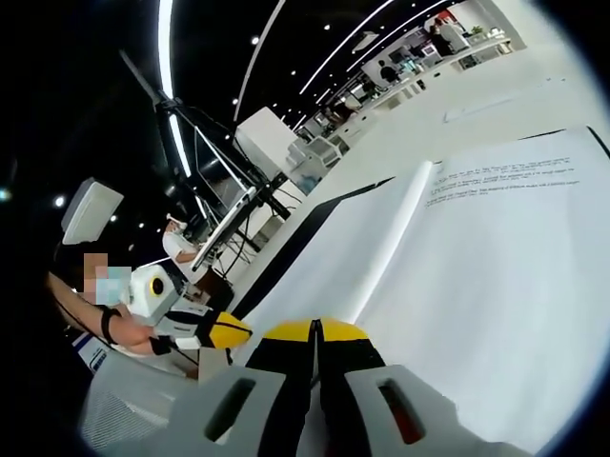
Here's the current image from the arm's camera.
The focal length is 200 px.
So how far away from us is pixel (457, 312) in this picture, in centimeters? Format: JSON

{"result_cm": 6.7}

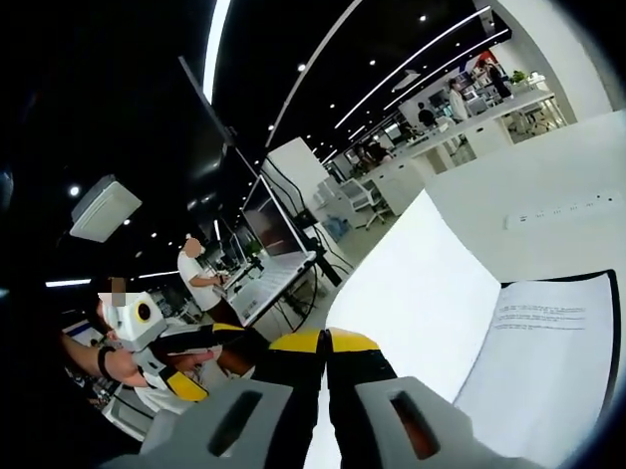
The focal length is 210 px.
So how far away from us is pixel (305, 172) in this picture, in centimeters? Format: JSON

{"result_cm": 458.0}

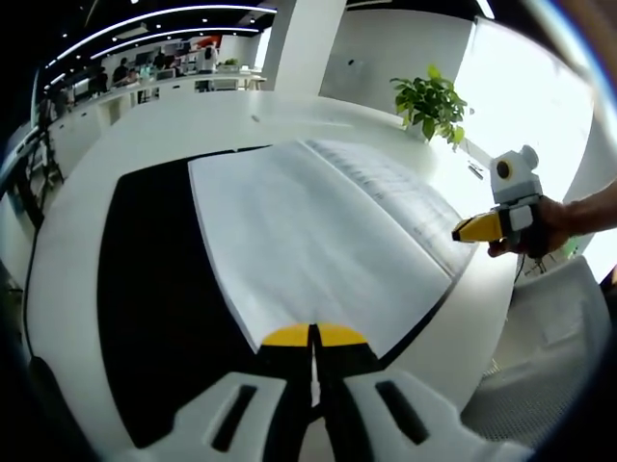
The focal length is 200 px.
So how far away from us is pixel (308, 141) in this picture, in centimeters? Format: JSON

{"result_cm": 32.2}

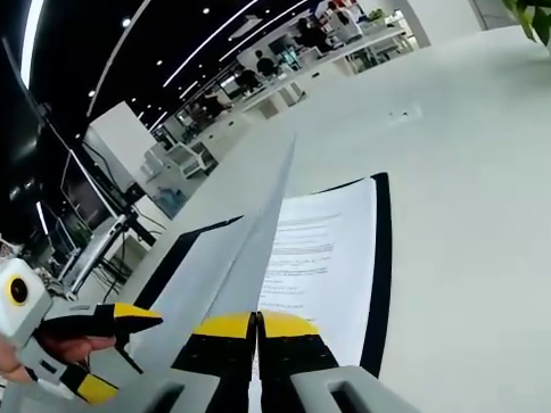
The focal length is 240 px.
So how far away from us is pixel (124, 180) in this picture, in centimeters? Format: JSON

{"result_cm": 389.7}

